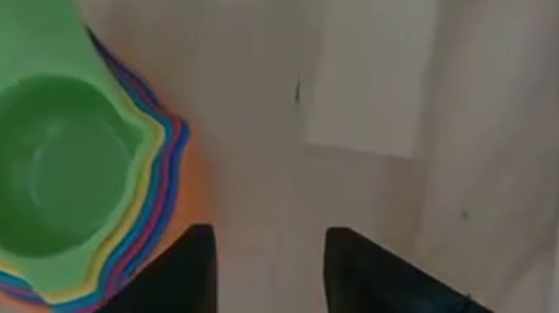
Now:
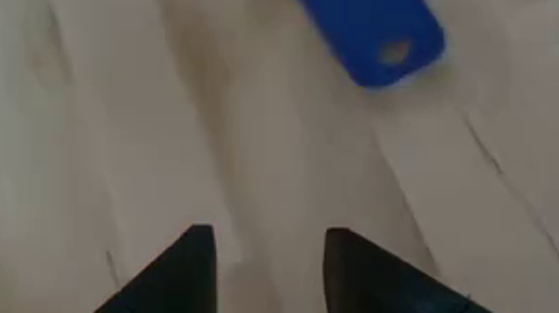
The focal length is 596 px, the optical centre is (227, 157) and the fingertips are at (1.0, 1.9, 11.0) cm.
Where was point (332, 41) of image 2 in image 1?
out of view
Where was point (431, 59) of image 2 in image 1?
out of view
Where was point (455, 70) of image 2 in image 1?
out of view
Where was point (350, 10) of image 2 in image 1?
out of view
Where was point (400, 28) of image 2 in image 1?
out of view
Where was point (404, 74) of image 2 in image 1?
out of view
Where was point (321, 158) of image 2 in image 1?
[514, 123]
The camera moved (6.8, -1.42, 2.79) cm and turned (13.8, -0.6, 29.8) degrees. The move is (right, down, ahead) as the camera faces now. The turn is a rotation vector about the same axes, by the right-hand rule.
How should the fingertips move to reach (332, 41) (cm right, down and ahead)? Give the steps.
In image 1: out of view, so can't triangulate
Depth by eye ≈ 18.2 cm
Right of the camera = (x - centre x) × depth / focal length = (332 - 227) × 18.2 / 596 = 3.2 cm
Down from the camera = (y - centre y) × depth / focal length = (41 - 157) × 18.2 / 596 = -3.5 cm
Offset = (right, down, depth) - fingertips = (3.2, -3.5, 18.2) - (1.0, 1.9, 11.0) = (2.2, -5.4, 7.2) cm
Would the fingertips close on that exact spot? no
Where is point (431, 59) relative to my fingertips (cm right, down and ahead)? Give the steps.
In image 1: out of view, so can't triangulate
Depth by eye ≈ 16.4 cm
Right of the camera = (x - centre x) × depth / focal length = (431 - 227) × 16.4 / 596 = 5.6 cm
Down from the camera = (y - centre y) × depth / focal length = (59 - 157) × 16.4 / 596 = -2.7 cm
Offset = (right, down, depth) - fingertips = (5.6, -2.7, 16.4) - (1.0, 1.9, 11.0) = (4.6, -4.6, 5.4) cm
Would the fingertips close on that exact spot? no
